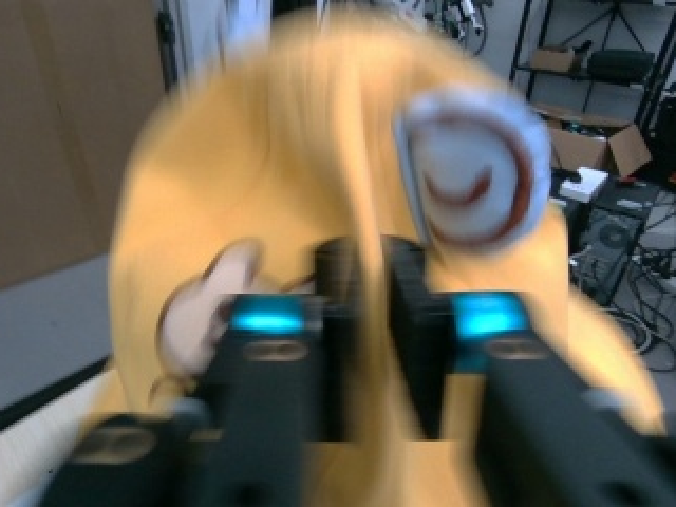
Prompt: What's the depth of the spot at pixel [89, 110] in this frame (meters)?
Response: Somewhere near 1.629 m.

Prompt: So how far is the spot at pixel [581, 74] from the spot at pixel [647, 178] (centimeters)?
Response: Close to 67.3 cm.

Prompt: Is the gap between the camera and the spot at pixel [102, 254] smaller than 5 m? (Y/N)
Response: Y

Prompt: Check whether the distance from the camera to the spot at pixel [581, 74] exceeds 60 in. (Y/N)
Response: Y

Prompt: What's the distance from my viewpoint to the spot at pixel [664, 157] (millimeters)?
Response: It's 2349 mm away.

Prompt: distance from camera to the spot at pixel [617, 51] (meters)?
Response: 2.495 m, roughly.

